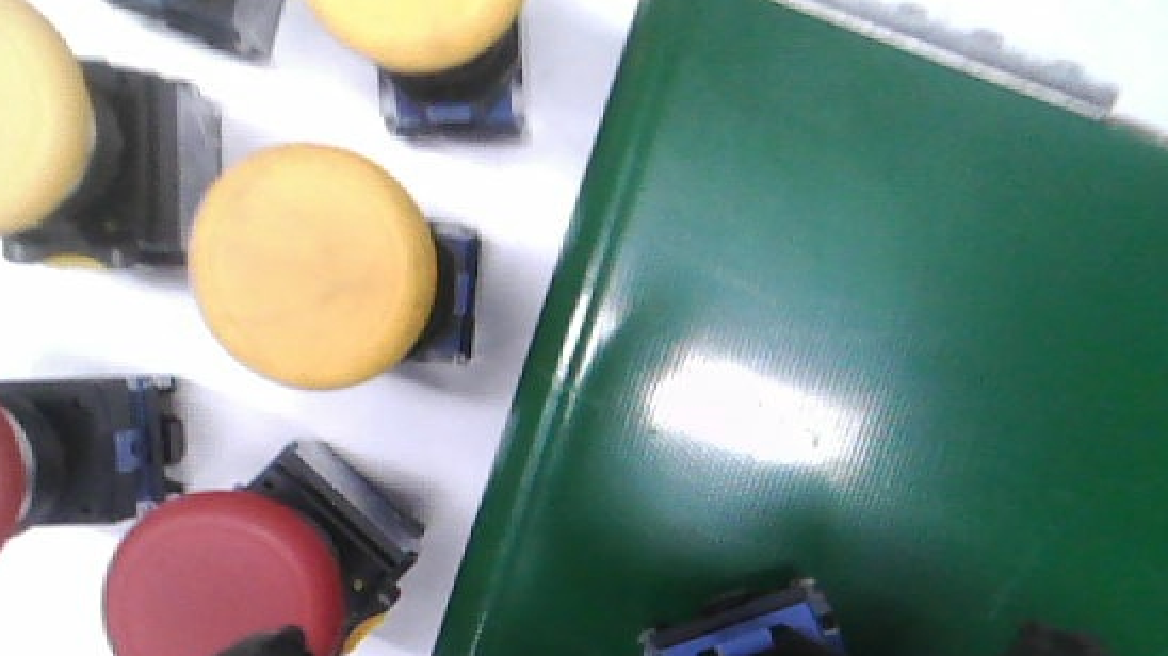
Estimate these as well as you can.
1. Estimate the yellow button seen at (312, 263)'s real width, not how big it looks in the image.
My estimate is 38 mm.
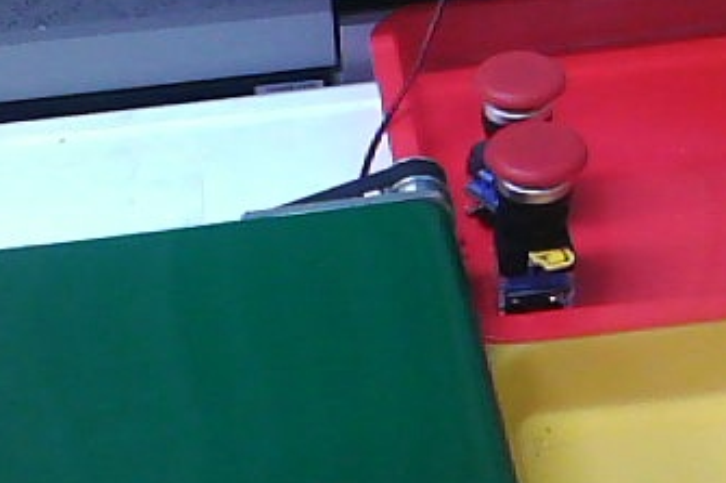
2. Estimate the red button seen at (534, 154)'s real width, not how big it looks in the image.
My estimate is 37 mm.
